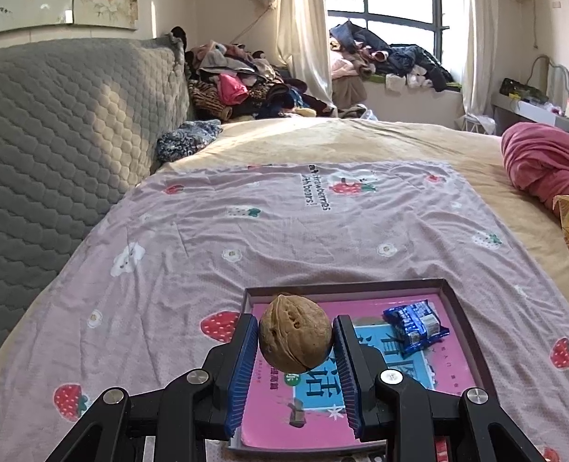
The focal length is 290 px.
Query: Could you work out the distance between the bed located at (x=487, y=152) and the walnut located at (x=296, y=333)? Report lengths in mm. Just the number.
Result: 1366
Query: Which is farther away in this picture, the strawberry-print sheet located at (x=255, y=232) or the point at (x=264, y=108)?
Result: point at (x=264, y=108)
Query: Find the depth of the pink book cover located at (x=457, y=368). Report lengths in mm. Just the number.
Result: 288
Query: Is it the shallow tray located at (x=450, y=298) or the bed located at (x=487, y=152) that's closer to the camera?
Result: shallow tray
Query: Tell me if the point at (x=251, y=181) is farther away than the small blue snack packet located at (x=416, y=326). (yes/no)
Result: yes
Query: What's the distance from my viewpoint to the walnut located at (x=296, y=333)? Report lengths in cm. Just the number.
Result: 10.8
